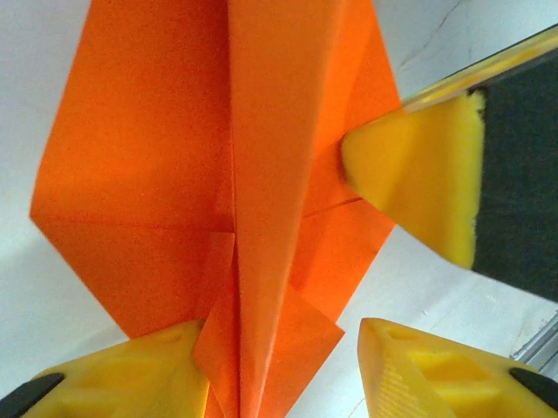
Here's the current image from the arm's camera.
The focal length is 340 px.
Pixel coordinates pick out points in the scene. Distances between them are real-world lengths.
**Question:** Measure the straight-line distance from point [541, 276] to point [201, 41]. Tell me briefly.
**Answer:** It comes to 8.9 centimetres.

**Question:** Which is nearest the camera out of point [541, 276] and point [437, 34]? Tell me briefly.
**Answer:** Point [541, 276] is closer.

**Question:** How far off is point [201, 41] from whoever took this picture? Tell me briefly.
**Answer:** Depth: 8.4 centimetres.

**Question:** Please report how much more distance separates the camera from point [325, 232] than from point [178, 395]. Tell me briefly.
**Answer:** The gap is 4.1 centimetres.

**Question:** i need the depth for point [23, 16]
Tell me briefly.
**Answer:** Maybe 6.8 centimetres.

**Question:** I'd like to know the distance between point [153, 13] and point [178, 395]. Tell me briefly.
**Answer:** Straight line: 8.3 centimetres.

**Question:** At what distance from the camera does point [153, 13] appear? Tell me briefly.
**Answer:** Estimated at 7.8 centimetres.

